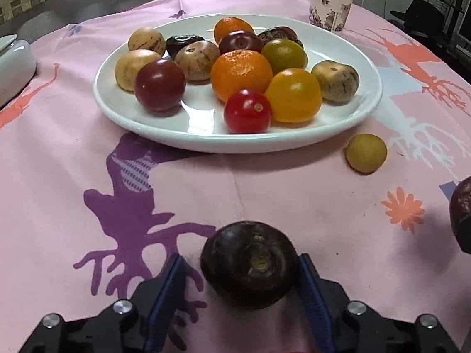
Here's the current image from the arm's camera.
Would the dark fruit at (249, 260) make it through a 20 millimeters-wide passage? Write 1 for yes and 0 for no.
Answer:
0
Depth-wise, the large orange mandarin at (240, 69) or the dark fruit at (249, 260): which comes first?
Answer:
The dark fruit
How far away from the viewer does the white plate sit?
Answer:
Approximately 184 millimeters
